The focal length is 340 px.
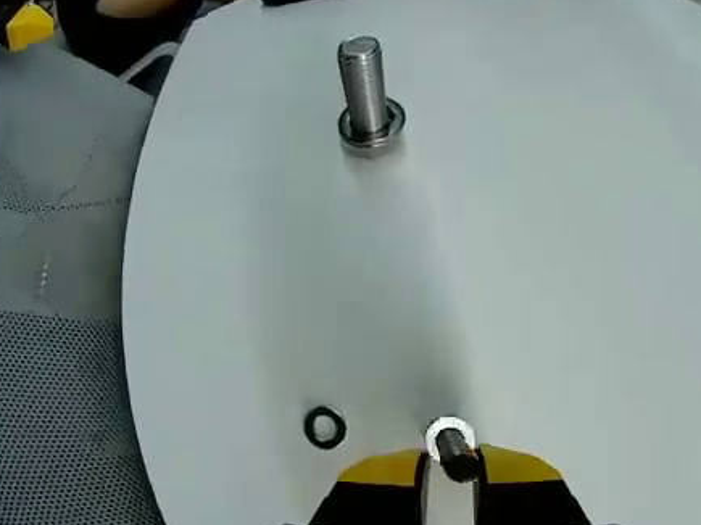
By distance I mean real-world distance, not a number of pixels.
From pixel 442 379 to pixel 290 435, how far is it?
77 millimetres

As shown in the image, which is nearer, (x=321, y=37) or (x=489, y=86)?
(x=489, y=86)

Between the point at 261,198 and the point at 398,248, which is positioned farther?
the point at 261,198

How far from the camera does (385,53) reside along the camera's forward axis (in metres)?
0.22

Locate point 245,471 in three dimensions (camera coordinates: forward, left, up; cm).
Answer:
(14.3, 6.0, -10.1)

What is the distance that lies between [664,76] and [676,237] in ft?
0.65

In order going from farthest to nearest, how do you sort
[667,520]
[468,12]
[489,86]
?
[468,12] → [489,86] → [667,520]

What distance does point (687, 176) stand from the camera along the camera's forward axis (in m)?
0.14

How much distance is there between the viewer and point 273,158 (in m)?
0.20

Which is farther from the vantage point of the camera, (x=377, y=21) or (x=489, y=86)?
(x=377, y=21)

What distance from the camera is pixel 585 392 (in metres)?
0.12

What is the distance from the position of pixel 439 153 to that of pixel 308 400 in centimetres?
14.7

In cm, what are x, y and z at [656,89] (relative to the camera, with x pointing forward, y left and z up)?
(17.4, -24.7, 16.6)

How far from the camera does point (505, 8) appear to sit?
234mm

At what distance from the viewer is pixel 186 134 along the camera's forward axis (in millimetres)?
238

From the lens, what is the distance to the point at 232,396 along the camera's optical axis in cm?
15.7

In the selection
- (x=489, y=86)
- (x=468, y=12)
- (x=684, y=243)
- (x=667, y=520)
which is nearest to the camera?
(x=667, y=520)

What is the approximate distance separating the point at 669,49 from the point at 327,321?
452 millimetres

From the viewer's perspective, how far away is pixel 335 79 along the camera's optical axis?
222 millimetres

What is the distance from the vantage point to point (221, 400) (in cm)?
15.8

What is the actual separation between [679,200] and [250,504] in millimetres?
315

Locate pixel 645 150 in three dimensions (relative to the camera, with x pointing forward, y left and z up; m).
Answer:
(0.156, -0.192, 0.086)
